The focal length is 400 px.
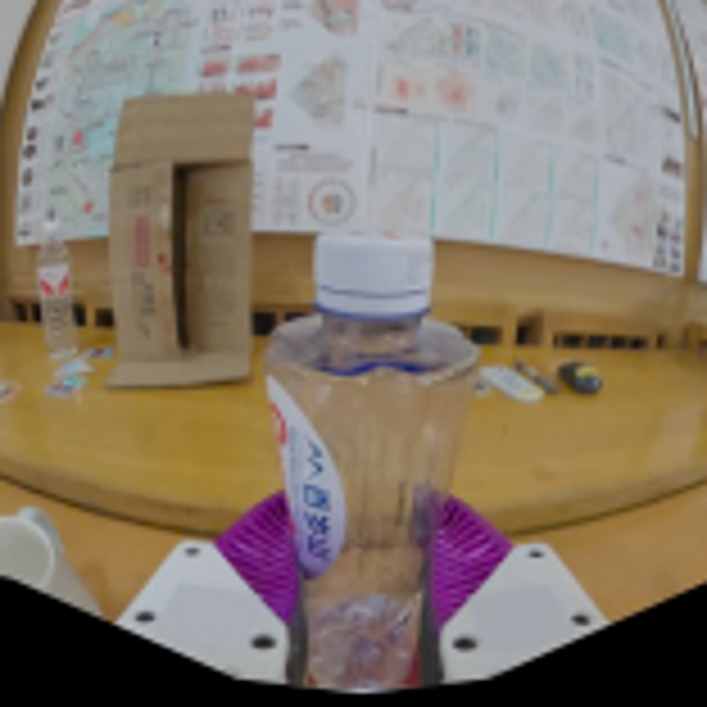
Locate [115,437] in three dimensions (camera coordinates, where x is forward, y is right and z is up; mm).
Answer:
(366, -257, -93)

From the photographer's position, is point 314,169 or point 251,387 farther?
point 314,169

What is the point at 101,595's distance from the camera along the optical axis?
222 millimetres

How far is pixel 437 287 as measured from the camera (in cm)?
74.9

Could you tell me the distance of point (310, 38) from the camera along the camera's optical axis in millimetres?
568

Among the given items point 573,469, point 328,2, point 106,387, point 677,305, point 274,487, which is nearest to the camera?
point 274,487

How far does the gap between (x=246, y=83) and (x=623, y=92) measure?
32.64 inches

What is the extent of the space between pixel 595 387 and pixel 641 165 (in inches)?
22.63

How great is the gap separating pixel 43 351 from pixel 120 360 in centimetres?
20.3

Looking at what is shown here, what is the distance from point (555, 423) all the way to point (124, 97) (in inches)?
38.12

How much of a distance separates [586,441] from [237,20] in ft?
3.050

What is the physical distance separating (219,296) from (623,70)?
1.013m

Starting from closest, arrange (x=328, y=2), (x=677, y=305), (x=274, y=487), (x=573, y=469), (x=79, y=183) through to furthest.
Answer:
(x=274, y=487) → (x=573, y=469) → (x=328, y=2) → (x=79, y=183) → (x=677, y=305)

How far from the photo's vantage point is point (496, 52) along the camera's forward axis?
0.577 m

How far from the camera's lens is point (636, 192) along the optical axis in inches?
26.50

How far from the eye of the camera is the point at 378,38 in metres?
0.571

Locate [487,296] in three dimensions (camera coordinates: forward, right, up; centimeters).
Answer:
(75.4, 26.6, 11.2)

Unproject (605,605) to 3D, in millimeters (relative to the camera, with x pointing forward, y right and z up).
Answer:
(234, 215, -224)

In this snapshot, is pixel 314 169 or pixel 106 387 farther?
pixel 314 169

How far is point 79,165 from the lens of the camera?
62.4cm

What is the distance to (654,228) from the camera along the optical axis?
701 millimetres

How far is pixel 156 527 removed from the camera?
31.1 cm

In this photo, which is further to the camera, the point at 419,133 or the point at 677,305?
the point at 677,305
